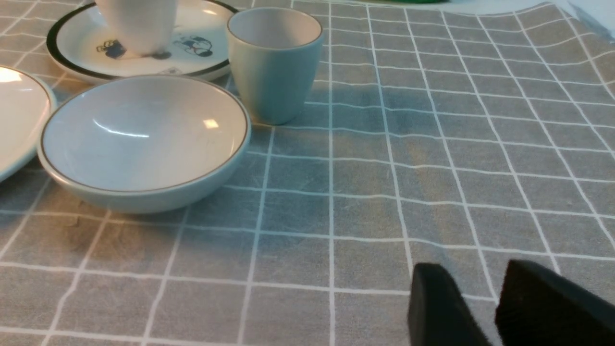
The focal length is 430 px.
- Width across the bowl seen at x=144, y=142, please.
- 12.6 centimetres
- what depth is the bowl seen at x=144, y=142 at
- 32.9 centimetres
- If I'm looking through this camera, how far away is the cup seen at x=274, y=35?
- 36.1 centimetres
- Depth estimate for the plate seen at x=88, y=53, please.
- 41.7 centimetres
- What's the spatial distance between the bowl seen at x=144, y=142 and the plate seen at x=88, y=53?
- 15.4 centimetres
